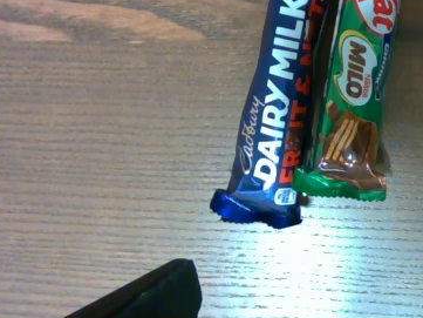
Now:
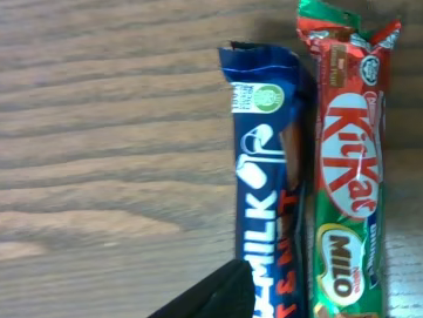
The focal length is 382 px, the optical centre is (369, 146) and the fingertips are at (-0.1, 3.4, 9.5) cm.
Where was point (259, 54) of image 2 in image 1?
out of view
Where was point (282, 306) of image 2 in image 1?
[297, 103]
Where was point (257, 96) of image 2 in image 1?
out of view
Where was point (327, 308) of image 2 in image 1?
[338, 104]
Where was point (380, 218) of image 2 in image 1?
[392, 42]
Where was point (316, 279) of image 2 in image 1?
[332, 79]
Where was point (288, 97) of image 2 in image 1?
out of view
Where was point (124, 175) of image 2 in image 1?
out of view
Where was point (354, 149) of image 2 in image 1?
out of view
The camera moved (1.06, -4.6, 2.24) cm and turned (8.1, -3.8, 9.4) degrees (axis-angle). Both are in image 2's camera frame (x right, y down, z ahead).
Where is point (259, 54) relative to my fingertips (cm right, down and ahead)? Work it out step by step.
In image 1: out of view, so can't triangulate
Estimated depth ≈ 12.5 cm
Right of the camera = (x - centre x) * depth / focal length = (259 - 369) * 12.5 / 382 = -3.6 cm
Down from the camera = (y - centre y) * depth / focal length = (54 - 146) * 12.5 / 382 = -3.0 cm
Offset = (right, down, depth) - fingertips = (-3.6, -3.0, 12.5) - (-0.1, 3.4, 9.5) = (-3.5, -6.4, 3.0) cm
Between the fingers? no
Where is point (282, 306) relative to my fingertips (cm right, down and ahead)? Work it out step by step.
In image 1: (297, 103)
Lens distortion: small
Without the rotation = (297, 103) rotated by (-8.1, 3.8, -9.4) degrees = (322, 167)
Parallax in y = 167 - 306 = -139 px
Pixels from centre = 167 - 146 = 21 px
Depth = (focal length * move down - pixels from centre * move ahead) / parallax = (382 * (-4.6) - 21 * 2.24) / (-139) = (-1757.2 - 47.04) / (-139) = -1804.24 / (-139) = 13.0 cm
Right of the camera = (x - centre x) * depth / focal length = (282 - 369) * 13.0 / 382 = -3.0 cm
Down from the camera = (y - centre y) * depth / focal length = (306 - 146) * 13.0 / 382 = 5.4 cm
Offset = (right, down, depth) - fingertips = (-3.0, 5.4, 13.0) - (-0.1, 3.4, 9.5) = (-2.9, 2.0, 3.5) cm
Between the fingers? no
